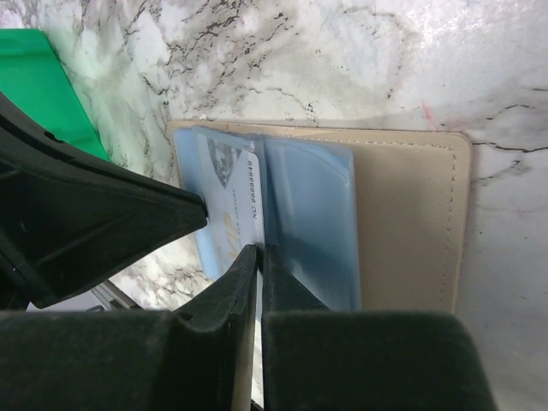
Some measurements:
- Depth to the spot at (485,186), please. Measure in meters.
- around 0.086 m
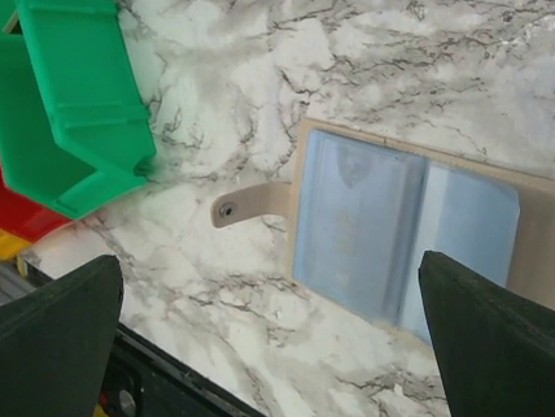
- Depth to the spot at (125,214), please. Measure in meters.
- around 0.468 m
